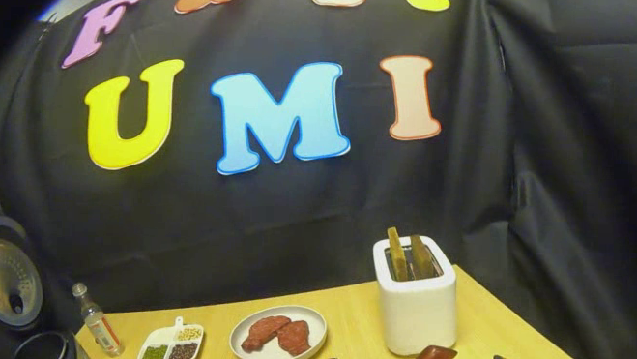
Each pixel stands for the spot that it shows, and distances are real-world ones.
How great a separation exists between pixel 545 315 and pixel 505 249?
12.19 inches

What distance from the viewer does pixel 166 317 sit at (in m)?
0.72

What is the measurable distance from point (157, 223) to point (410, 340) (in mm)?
761

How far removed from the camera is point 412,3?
0.92m

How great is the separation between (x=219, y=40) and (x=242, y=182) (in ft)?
1.65

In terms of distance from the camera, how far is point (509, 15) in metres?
0.81

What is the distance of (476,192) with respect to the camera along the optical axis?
92.7cm

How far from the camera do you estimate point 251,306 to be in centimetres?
73.7

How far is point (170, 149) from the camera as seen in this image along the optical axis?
2.677 feet

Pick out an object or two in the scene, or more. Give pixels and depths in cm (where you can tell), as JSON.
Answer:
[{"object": "round plate", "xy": [277, 335], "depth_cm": 56.3}, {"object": "small clear bottle", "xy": [97, 321]}, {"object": "small white divided dish", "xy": [171, 346], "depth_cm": 55.7}]

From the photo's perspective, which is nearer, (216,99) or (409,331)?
(409,331)

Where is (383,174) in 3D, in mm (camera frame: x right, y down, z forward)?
(197, -18, 933)

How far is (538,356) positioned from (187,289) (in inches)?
36.57

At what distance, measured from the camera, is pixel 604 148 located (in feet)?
1.82

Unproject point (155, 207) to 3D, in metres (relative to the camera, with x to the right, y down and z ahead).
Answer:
(-0.490, 0.061, 0.812)

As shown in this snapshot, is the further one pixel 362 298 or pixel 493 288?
pixel 493 288

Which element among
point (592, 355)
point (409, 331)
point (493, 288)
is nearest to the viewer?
point (409, 331)

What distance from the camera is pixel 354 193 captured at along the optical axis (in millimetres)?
921
